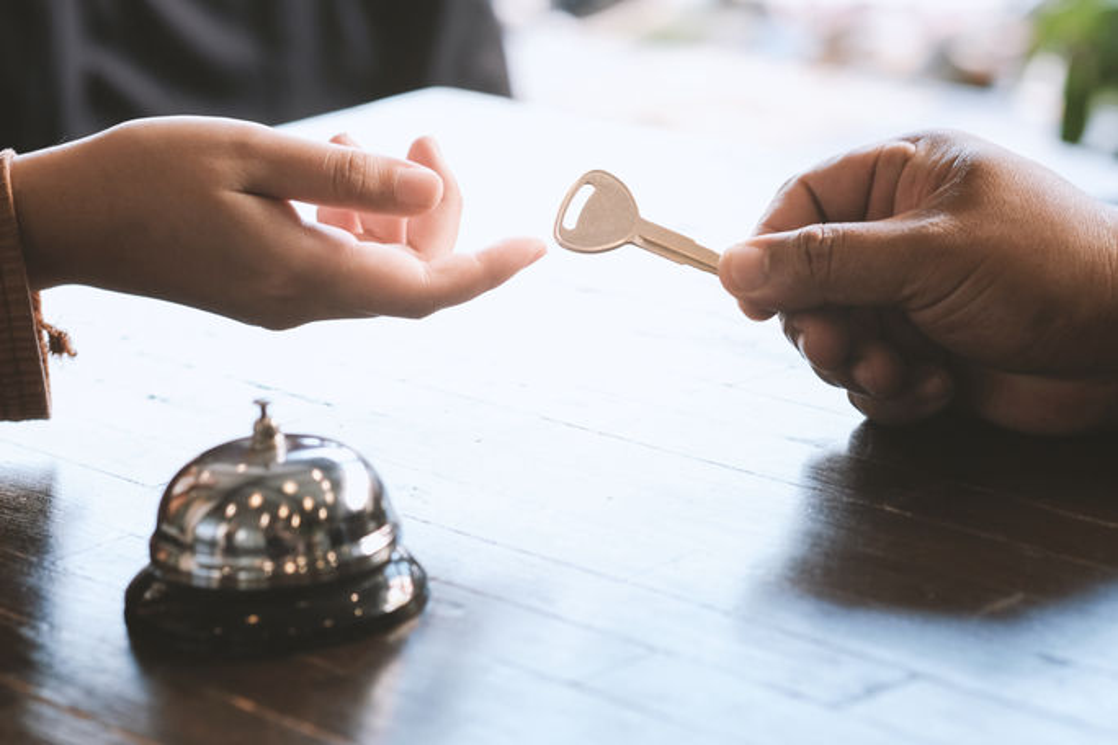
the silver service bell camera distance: 627 mm.
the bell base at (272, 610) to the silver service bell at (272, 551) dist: 16 mm.
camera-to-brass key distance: 788 mm.
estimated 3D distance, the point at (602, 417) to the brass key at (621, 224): 67 mm.
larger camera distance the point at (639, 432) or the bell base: The point at (639, 432).
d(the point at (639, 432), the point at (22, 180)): 228 mm.
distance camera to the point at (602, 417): 791 mm.
